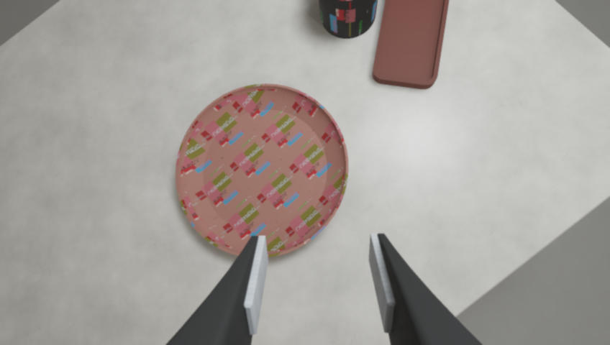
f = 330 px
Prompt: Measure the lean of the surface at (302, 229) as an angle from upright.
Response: around 53°

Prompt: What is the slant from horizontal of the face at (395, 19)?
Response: around 0°

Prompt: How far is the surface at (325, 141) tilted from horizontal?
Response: around 34°

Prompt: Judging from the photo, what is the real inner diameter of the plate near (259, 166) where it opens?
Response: around 199 mm

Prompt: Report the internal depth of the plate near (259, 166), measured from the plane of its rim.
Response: around 21 mm

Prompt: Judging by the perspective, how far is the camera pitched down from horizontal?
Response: around 78°

